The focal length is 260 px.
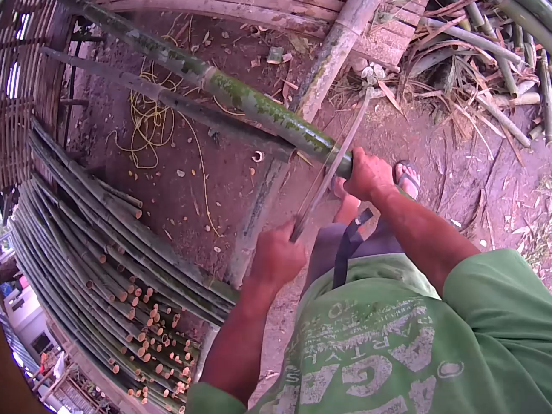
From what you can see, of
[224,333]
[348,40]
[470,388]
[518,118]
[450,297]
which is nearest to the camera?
[470,388]

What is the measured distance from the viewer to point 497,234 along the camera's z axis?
3.178 ft

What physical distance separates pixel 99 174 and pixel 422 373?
2.31 m

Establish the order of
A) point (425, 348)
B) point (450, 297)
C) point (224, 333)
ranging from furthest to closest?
point (224, 333)
point (450, 297)
point (425, 348)

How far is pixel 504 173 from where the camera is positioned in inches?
34.44

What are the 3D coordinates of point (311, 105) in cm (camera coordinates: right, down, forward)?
(6.8, -21.4, 52.3)

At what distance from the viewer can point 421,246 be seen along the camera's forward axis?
12.86 inches

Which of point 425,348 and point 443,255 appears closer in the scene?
point 425,348

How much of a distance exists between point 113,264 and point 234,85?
1.24m

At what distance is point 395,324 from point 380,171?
313mm

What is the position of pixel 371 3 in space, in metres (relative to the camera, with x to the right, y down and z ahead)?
(0.167, -0.414, 0.387)

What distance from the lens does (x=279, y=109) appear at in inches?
19.52

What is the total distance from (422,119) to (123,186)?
1.94 metres

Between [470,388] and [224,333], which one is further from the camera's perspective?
[224,333]

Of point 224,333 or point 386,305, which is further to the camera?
point 224,333

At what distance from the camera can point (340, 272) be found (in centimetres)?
45.5

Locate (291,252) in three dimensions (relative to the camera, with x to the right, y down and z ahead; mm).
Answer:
(22, 67, 387)

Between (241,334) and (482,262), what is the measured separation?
13.15 inches

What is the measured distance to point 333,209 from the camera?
1.22 meters

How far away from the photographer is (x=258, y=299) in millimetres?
362

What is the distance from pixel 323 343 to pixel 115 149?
2.01 metres

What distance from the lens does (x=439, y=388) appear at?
12.7 cm

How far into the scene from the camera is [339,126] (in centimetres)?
110.8
